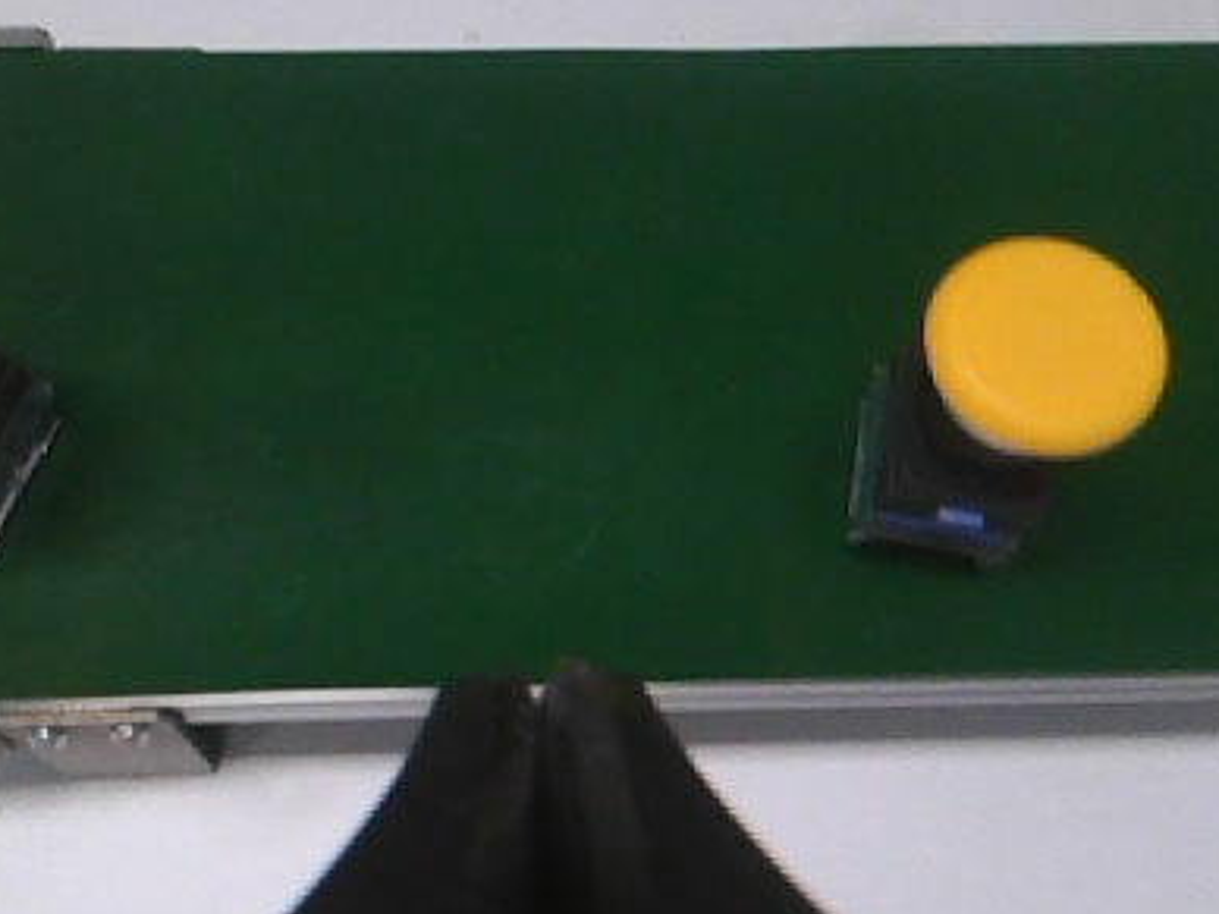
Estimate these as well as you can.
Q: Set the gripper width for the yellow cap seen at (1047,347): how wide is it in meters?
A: 0.038 meters
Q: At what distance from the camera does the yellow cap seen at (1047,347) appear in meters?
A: 0.251 meters
